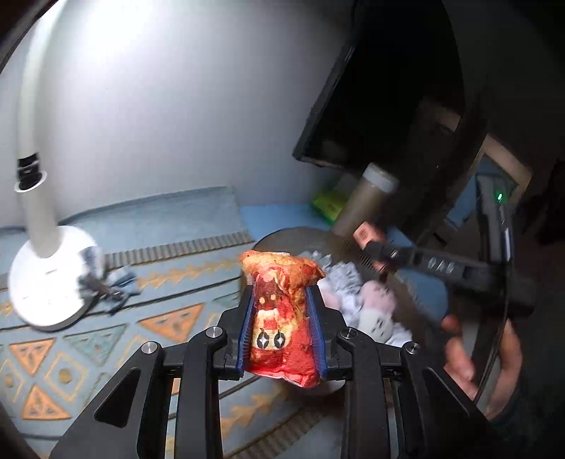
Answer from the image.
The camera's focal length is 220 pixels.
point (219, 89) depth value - 26 centimetres.
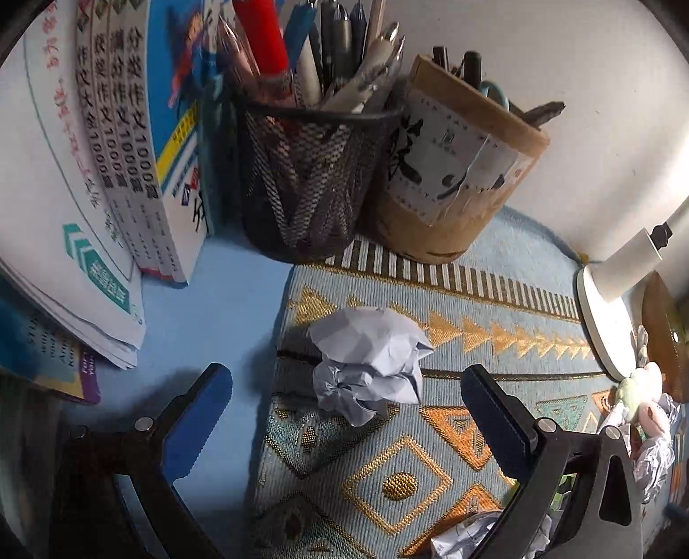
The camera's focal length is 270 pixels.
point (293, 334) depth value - 14 centimetres.
